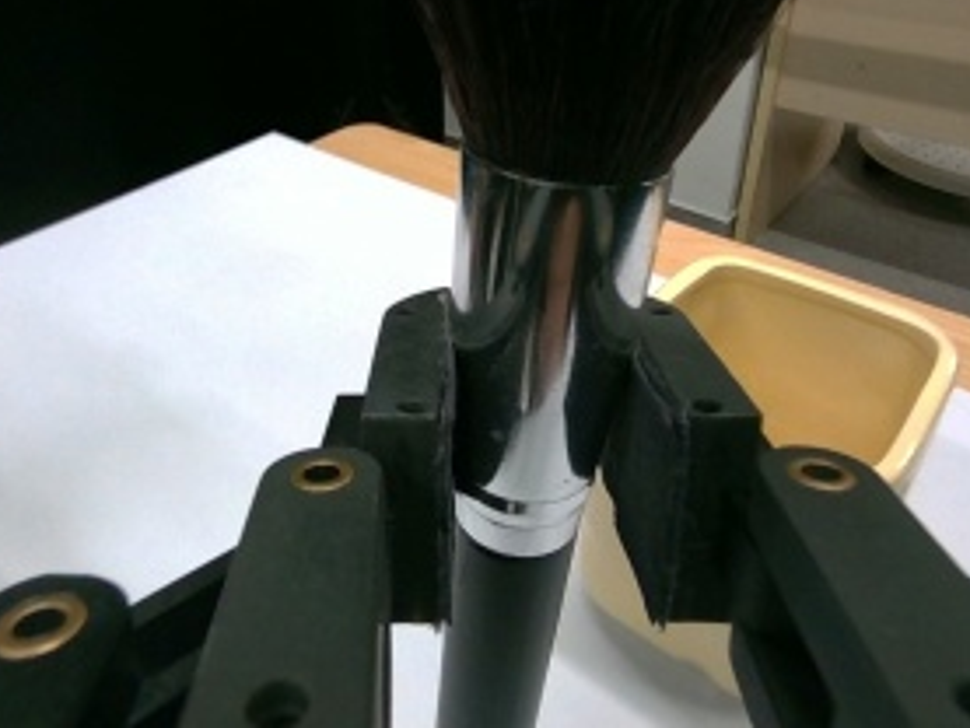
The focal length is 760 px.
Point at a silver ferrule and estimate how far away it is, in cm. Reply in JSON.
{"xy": [555, 239], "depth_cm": 7.6}
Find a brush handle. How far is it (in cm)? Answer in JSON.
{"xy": [509, 589], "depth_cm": 10.7}
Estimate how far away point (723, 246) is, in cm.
50.2
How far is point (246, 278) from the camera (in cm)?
46.1
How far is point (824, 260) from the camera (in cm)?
155.8
